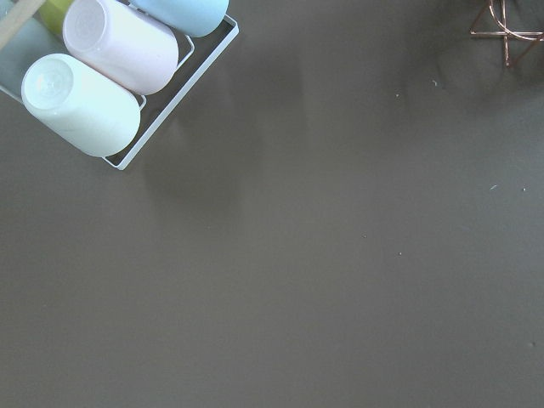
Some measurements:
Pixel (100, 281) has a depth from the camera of 456 mm.
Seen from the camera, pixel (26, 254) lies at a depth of 468 mm.
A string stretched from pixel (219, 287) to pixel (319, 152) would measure 192 mm.
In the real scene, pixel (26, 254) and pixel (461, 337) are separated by 500 mm, point to point.
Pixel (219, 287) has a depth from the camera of 444 mm.
